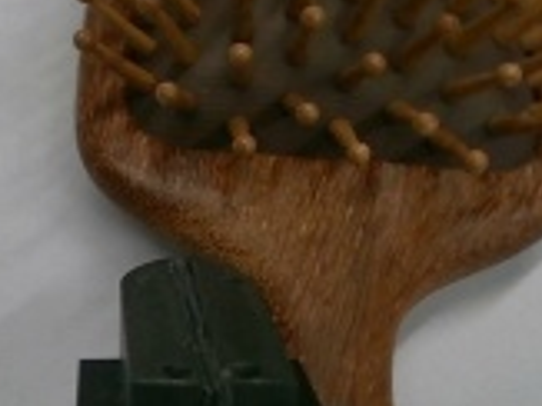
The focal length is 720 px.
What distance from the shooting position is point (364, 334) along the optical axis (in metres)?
0.094

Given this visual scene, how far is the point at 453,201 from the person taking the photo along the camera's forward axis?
0.337 ft

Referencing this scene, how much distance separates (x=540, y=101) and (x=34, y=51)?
0.285 feet

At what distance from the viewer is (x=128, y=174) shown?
0.306 ft

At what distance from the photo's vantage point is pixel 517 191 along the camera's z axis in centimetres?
10.6

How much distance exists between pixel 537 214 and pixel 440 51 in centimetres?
2.5

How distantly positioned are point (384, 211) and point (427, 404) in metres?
0.036

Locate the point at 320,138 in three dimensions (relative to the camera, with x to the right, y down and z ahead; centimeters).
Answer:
(0.6, -0.8, 10.0)

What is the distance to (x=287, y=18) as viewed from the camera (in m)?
0.101

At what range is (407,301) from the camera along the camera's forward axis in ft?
0.321

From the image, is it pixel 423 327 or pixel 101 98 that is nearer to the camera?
pixel 101 98

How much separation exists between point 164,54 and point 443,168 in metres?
0.040

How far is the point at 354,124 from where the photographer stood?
100 mm

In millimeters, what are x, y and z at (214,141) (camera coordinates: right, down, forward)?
(-8, -8, 97)

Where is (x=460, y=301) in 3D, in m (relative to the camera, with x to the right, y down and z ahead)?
(0.030, 0.017, 0.127)

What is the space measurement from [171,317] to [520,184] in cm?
5.1

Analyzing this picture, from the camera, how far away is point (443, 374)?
0.395ft

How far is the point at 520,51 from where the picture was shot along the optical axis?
0.109 m

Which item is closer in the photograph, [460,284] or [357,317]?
[357,317]

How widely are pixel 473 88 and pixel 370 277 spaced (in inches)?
1.12

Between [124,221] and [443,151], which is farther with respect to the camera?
[124,221]
